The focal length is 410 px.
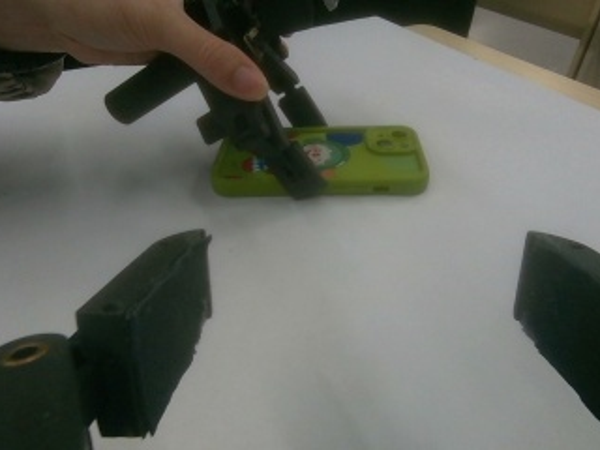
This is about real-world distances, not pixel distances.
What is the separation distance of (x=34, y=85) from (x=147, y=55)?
0.076m

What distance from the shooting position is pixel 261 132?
0.740 ft

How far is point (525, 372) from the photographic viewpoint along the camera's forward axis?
17.8cm

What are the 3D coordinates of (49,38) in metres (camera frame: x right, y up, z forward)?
(-0.134, 0.100, 0.226)

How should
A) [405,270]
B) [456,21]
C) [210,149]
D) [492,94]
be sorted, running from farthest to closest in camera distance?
[456,21], [492,94], [210,149], [405,270]

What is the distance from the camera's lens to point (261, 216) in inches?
10.59

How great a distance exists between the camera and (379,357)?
189mm

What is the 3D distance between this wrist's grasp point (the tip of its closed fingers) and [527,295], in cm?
4.3

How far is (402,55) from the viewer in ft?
1.554

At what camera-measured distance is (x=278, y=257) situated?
9.46 inches

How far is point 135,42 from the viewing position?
214 millimetres

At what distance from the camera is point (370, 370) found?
0.184 meters

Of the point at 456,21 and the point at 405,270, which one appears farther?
the point at 456,21

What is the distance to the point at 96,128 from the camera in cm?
36.6

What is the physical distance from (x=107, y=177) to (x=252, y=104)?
147mm

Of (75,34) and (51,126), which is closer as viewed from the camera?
(75,34)

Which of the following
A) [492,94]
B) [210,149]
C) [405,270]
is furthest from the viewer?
[492,94]

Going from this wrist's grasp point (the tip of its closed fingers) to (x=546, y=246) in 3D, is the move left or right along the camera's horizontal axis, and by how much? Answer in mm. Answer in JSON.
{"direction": "right", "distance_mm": 38}

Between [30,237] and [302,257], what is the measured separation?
0.171 metres

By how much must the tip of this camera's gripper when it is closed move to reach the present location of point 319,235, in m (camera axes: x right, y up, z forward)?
(-0.004, 0.000, 0.141)

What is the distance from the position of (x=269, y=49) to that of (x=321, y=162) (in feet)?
0.271

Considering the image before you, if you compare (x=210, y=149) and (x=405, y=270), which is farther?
(x=210, y=149)

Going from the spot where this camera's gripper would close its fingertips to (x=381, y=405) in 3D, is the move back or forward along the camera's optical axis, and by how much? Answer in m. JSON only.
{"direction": "forward", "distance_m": 0.060}

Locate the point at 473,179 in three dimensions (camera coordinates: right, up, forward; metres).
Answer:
(0.127, 0.033, 0.289)

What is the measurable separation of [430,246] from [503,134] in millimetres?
162

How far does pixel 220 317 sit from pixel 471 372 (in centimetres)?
12.4

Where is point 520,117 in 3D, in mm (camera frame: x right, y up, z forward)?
(200, 98, 357)
